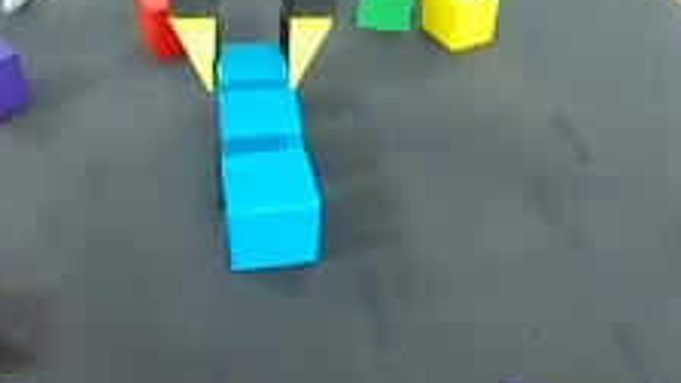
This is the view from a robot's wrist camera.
Destination is the green cube located at (384, 4). Moving the light-blue cube located at (272, 193) there: closer to the camera or farther from the camera?
Answer: farther
Which is true of the light-blue cube located at (272, 193) compared with the yellow cube located at (460, 10): it is farther from the camera, or it is closer to the camera?
Answer: closer
When the light-blue cube located at (272, 193) is moved to the yellow cube located at (460, 10), does it go right or left in the photo?
Answer: right
Quick check: is the light-blue cube located at (272, 193) more than 6 cm wide? True or false?
Answer: false
In comparison with the light-blue cube located at (272, 193), is the green cube located at (384, 4) positioned left or right in the photo?
Answer: right
